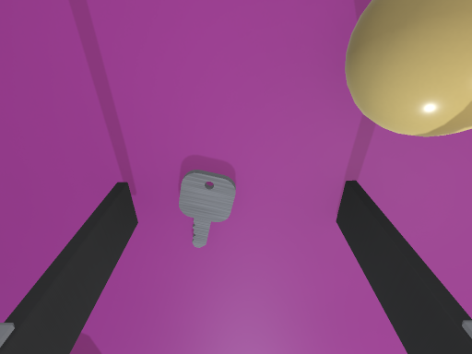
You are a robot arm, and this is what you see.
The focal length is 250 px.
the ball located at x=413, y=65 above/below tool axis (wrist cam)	Up: 5.9 cm.
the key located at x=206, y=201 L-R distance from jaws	Left: 1.4 cm.
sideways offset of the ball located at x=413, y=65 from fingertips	Right: 3.6 cm.
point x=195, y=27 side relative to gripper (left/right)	Left.
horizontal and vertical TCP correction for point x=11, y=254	Left: 12.6 cm; down: 4.2 cm.
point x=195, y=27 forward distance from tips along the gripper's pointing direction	0.5 cm.
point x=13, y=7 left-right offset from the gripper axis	Left: 7.4 cm.
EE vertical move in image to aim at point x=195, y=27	Up.
